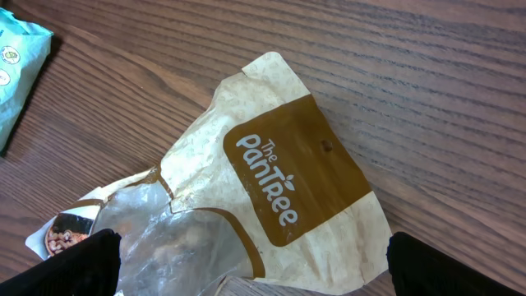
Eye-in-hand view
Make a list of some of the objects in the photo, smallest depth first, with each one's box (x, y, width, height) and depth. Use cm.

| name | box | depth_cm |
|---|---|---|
| brown paper food bag | [94, 53, 297, 242] | 13.9 |
| light blue packet | [0, 8, 53, 143] | 19.8 |

